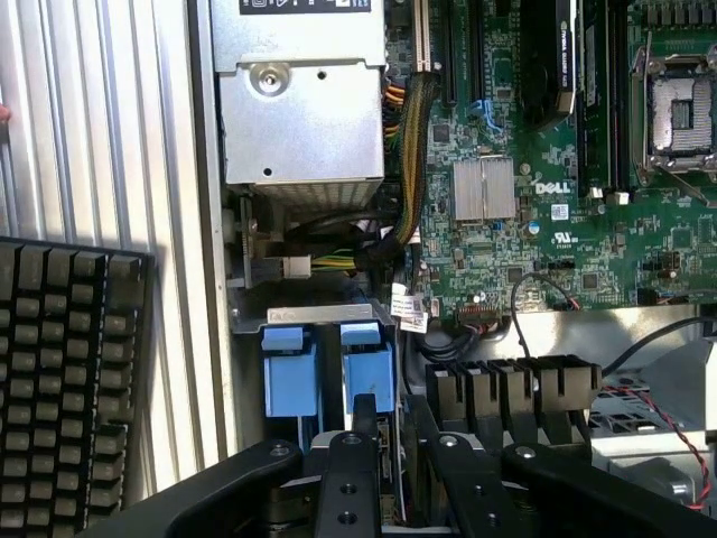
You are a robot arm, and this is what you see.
Which of these two is further from the camera: point [549, 17], point [334, 35]? Answer in a sentence.
=> Between point [549, 17] and point [334, 35], the object deeper in the scene is point [549, 17].
Is point [343, 117] nearer the camera than point [538, 339], or is it the reverse? Answer in a sentence.
=> Depth-wise, of point [343, 117] and point [538, 339], the nearer is point [343, 117].
I'd like the distance from the camera to point [110, 444]. Answer in a sentence.
=> From where the picture was taken, point [110, 444] is about 309 mm away.
Need depth of point [512, 377] from the camera. Answer in a sentence.
=> From the viewpoint of this photo, point [512, 377] is 257 mm away.
depth of point [467, 318]
Answer in a sentence.
=> The distance between the camera and point [467, 318] comes out to 326 mm.
